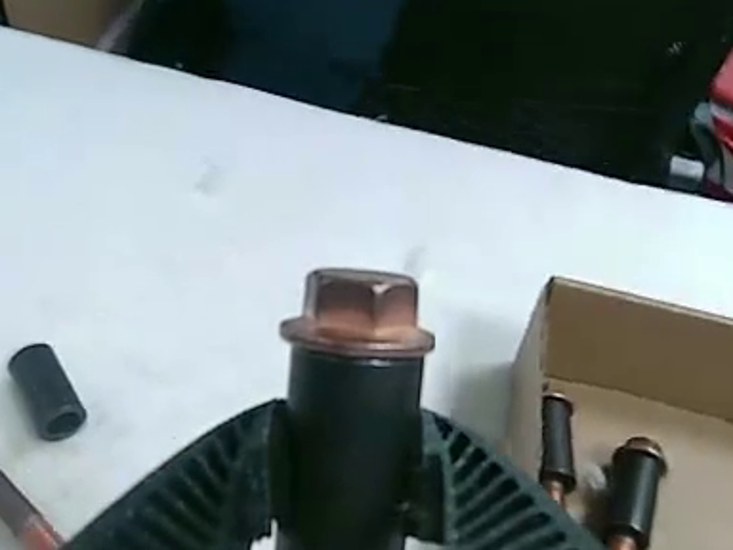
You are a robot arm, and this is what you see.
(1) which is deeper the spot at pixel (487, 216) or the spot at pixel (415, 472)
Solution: The spot at pixel (487, 216).
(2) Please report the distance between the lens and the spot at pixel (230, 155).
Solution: 436 mm.
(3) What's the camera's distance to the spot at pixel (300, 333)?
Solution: 124 mm.
